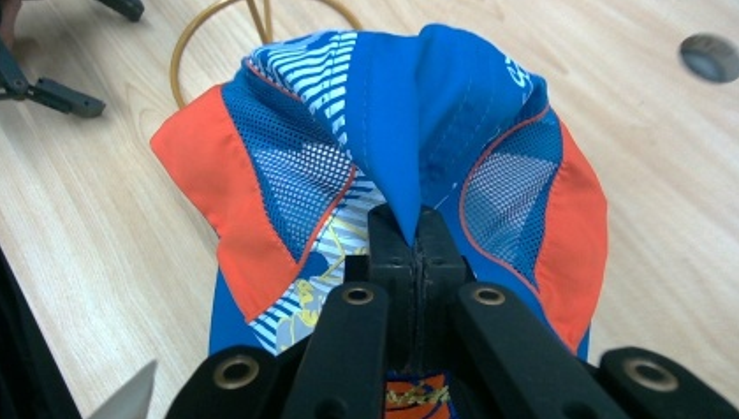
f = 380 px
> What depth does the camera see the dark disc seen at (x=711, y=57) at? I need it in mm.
313 millimeters
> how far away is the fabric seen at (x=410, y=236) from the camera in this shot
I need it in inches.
3.7 inches
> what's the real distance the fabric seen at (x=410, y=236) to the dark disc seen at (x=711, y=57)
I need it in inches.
14.6 inches
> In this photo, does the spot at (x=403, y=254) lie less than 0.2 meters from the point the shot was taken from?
yep
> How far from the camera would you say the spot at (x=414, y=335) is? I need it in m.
0.084 meters
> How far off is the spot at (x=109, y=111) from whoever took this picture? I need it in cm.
29.0 centimeters
